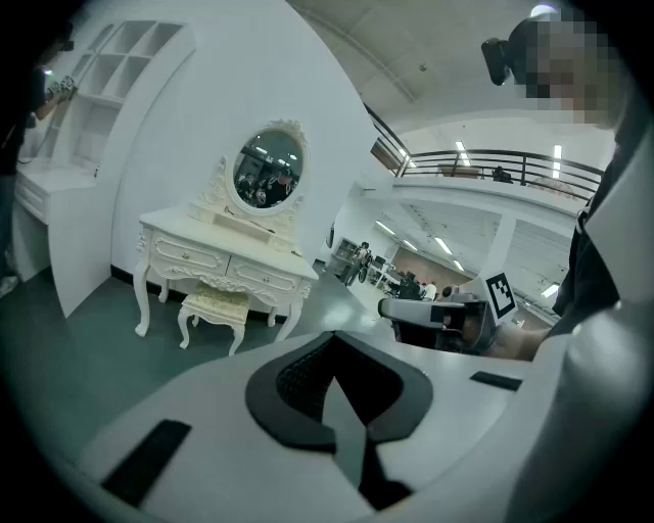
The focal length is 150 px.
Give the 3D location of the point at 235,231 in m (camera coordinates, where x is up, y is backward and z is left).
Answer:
(0.178, -0.899, 0.597)

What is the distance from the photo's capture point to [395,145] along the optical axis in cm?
274.6

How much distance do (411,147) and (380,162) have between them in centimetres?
255.8

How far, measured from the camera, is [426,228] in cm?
377.2

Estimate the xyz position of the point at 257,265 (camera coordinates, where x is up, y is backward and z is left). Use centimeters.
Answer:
(-3.1, -73.2, 35.7)

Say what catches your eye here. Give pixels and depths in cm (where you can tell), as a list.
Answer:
- table (230, 255): 67.1 cm
- stool (215, 310): 68.1 cm
- oval mirror (267, 165)

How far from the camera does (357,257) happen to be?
435.3 cm

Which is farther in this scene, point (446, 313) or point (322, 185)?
point (322, 185)

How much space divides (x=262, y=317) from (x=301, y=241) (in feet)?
2.602

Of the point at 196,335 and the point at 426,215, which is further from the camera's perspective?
the point at 426,215

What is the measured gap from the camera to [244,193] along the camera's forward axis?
2.985ft

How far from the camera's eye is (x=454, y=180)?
1.752 meters

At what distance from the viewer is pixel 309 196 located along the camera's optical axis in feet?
3.569

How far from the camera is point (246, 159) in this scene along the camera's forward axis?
834 millimetres

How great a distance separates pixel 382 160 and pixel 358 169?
7.578 ft

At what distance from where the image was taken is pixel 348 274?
14.061 ft

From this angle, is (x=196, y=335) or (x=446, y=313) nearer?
(x=446, y=313)

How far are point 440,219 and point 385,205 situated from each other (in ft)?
4.795
